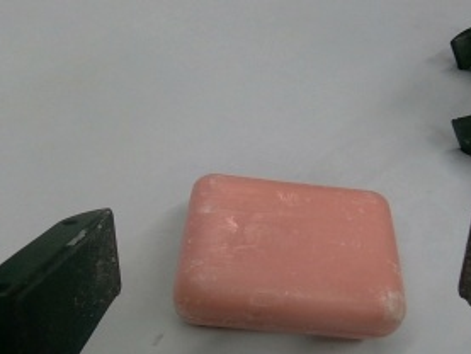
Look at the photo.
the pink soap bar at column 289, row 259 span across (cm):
5.2
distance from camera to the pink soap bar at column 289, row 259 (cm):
12.1
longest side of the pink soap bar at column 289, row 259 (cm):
7.2
